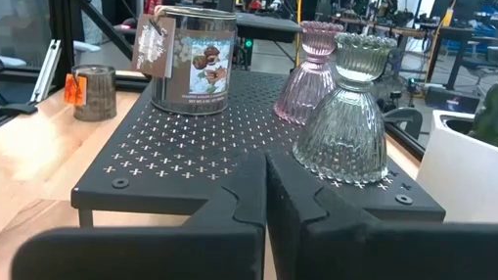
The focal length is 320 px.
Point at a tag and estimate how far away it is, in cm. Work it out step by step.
Pixel: (74, 83)
Opposite edges: (74, 105), (76, 77)
Size in the image = √((76 - 74)² + (105 - 77)²) = 28 px
Actual size ≈ 5.0 cm
Distance = focal length × actual size / size in the image = 320 × 5.0 / 28 = 57.1 cm
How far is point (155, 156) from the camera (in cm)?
21.6
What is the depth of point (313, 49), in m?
0.297
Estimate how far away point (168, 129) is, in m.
0.259
